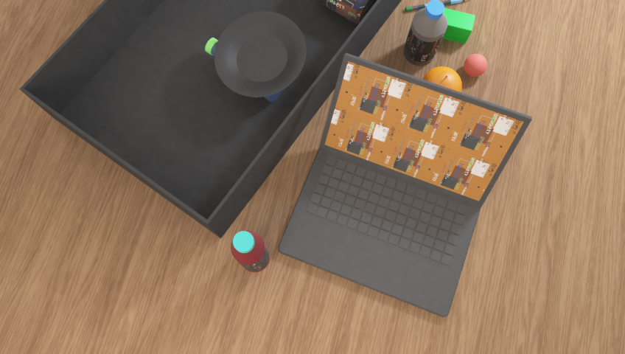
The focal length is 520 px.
Tell me how far into the scene the laptop at pixel x=399, y=183 sits, measured from the camera.
Around 0.927 m
How far is the ball at pixel x=475, y=65 from the plate at pixel x=260, y=54?
Around 0.399 m
The bottle at pixel x=250, y=251: more than 2 m from the lens or not?
No
How far does point x=178, y=28 lie from the point of view of this shot?
Around 1.033 m
What's the distance to the plate at pixel x=260, y=54 from the camera position?
Around 0.941 m
what depth is the ball at pixel x=475, y=65 at
Around 0.967 m
Please report how much more distance separates the camera from point x=529, y=80 than from point x=127, y=349.
Around 0.144 m
please estimate depth for point x=112, y=313
Around 0.874 m
